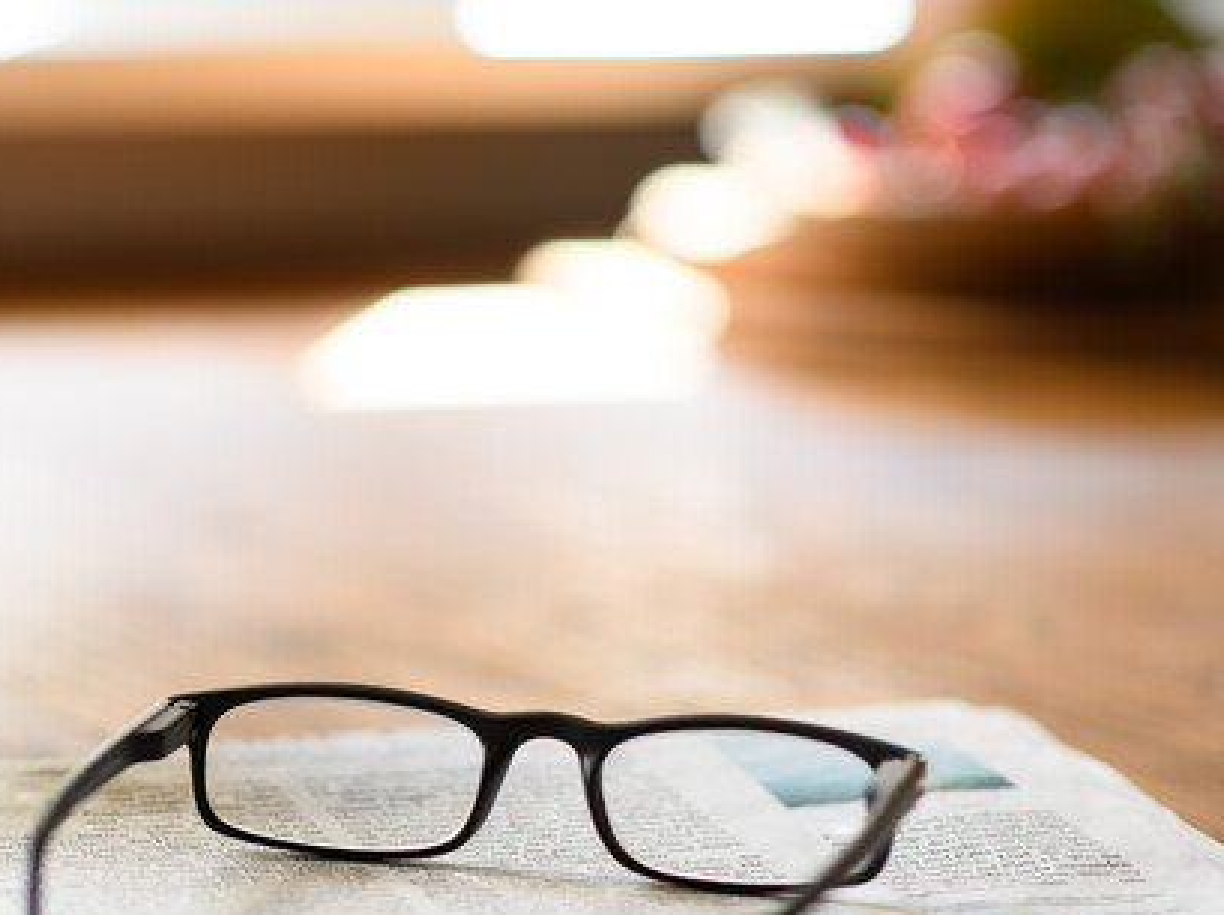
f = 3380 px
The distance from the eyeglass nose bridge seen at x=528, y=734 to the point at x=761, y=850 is 44 mm.
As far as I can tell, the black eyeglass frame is 565 mm from the camera.
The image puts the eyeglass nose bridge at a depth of 569 mm.
